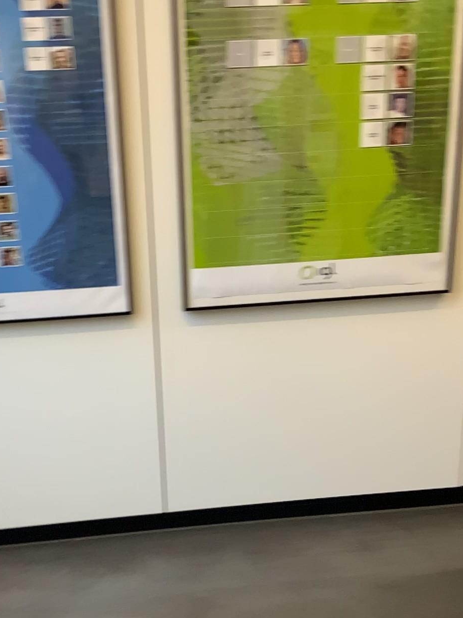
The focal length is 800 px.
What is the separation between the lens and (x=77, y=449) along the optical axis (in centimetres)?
278

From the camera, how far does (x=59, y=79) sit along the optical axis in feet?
7.99

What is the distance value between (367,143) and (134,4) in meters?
0.84

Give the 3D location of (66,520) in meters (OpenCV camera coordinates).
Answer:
(-0.60, 0.77, 2.86)

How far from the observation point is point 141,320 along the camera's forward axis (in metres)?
2.70

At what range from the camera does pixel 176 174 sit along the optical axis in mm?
2590

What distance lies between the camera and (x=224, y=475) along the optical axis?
9.55ft

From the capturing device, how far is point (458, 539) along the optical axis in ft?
9.27

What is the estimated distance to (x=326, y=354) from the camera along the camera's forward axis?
9.33 ft

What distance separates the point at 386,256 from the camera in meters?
2.76

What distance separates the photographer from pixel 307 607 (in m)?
2.46

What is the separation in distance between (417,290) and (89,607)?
1515 millimetres

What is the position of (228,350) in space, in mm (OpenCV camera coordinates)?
(-11, 147, 2783)

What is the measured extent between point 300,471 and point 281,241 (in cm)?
87

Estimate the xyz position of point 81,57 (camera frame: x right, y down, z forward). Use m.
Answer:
(-0.45, -0.75, 2.43)

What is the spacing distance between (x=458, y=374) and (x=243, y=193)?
1.04 meters
